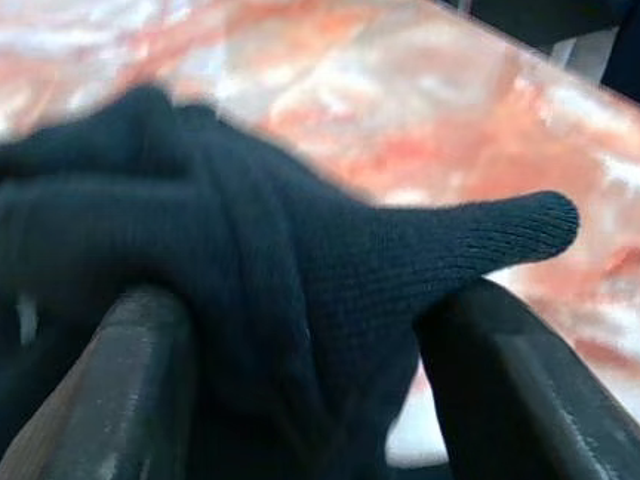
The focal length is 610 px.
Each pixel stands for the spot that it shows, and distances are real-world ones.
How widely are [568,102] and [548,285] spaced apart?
0.158m

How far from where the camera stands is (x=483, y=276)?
0.294ft

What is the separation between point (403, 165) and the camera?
0.306 m

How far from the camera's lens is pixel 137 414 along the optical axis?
0.200 ft

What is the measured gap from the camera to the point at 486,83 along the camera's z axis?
14.78 inches

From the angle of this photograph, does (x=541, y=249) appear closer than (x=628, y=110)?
Yes

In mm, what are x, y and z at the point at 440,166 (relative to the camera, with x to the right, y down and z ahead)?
(59, -36, 306)

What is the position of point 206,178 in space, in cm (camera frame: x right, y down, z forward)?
(-2.0, -1.0, 10.3)

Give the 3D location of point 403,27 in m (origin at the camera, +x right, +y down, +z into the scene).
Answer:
(0.059, -0.152, 0.447)

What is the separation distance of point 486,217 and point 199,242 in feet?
0.143

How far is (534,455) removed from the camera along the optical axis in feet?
0.211

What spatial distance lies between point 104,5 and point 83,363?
0.493 meters

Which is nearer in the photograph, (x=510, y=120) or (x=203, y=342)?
(x=203, y=342)

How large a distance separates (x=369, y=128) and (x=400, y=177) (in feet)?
0.162

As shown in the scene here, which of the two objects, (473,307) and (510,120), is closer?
(473,307)

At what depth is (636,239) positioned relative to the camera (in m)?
0.264

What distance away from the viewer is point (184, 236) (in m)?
0.091

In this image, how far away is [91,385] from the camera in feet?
0.205

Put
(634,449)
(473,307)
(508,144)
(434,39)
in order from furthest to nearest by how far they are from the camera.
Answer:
(434,39)
(508,144)
(473,307)
(634,449)

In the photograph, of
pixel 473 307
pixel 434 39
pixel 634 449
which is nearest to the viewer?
pixel 634 449

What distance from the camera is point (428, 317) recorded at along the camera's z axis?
90 mm

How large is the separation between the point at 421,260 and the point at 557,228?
0.086 ft
